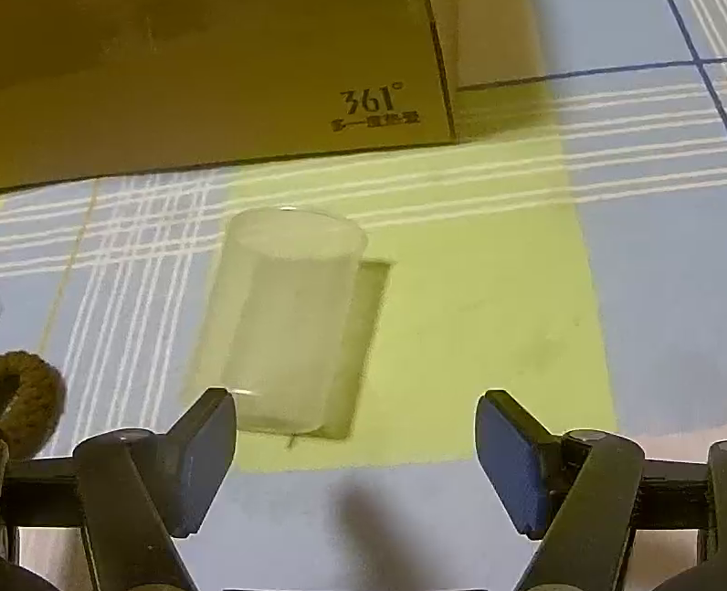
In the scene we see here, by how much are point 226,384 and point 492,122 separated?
0.15m

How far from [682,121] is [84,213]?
0.28 metres

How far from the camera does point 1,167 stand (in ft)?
1.04

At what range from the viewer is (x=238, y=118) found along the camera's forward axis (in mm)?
275

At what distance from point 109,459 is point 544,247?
18.6 cm

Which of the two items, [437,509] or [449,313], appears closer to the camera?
[437,509]

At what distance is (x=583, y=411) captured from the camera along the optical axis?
203mm

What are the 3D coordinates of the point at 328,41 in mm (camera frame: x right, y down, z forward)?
(-13, -92, 237)

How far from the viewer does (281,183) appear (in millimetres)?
289

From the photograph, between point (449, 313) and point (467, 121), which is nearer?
point (449, 313)

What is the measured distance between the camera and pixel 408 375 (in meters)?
0.23

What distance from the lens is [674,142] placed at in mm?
253

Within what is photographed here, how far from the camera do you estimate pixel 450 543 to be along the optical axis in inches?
7.49

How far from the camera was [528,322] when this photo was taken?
0.23m

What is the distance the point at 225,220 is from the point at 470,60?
13.6 centimetres

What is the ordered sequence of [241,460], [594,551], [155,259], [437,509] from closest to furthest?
[594,551] < [437,509] < [241,460] < [155,259]

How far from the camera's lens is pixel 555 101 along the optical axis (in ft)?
0.92

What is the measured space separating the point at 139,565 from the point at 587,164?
0.771 ft

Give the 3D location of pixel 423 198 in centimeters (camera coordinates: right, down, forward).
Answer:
(2.3, -3.8, 26.5)

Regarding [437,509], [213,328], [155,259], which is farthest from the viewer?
[155,259]

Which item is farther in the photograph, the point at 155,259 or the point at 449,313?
the point at 155,259

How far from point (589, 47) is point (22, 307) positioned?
28.8 centimetres

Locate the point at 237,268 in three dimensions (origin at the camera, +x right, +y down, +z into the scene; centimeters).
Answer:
(-4.9, -1.0, 26.5)
